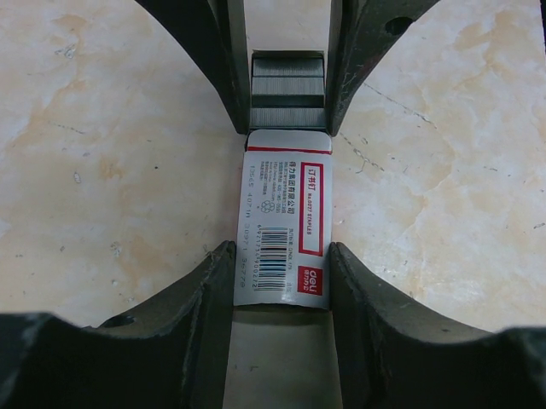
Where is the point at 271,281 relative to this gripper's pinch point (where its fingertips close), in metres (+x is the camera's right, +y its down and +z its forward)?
(-0.004, 0.009, -0.014)

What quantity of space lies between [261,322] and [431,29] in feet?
0.639

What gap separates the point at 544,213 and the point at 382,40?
4.55 inches

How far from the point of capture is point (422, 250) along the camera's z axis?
0.154 meters

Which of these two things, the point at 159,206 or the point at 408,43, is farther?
the point at 408,43

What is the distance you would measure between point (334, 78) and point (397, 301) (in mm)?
85

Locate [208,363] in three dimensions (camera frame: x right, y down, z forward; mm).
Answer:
(-15, 38, 87)

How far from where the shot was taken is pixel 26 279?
5.96 inches

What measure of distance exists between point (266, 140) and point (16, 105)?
13.6cm

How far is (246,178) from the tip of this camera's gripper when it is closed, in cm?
3.4

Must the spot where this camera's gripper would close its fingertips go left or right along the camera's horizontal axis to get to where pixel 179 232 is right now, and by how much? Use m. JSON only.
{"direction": "left", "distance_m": 0.044}

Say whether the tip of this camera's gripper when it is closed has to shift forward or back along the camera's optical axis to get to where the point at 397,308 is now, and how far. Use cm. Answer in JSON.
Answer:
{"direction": "back", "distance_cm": 6.7}

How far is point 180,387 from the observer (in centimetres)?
6.4

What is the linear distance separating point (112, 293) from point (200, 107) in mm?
99

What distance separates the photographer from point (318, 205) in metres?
0.149

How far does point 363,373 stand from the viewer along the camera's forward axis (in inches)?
3.24

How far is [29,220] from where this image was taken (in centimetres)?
16.3

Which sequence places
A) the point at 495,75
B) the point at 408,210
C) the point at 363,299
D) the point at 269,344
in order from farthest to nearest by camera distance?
the point at 495,75 → the point at 408,210 → the point at 269,344 → the point at 363,299

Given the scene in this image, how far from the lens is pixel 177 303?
0.086 m

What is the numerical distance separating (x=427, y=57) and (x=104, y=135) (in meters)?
0.179

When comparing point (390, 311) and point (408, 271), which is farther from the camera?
point (408, 271)

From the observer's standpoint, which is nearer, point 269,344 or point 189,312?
point 189,312

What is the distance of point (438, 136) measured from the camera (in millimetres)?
181

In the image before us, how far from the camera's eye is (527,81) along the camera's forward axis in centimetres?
19.7

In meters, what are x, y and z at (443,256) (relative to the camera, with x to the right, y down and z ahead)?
(0.072, 0.022, 0.153)

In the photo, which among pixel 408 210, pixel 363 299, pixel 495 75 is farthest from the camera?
pixel 495 75

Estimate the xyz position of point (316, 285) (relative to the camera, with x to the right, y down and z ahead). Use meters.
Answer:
(0.016, 0.030, 0.136)
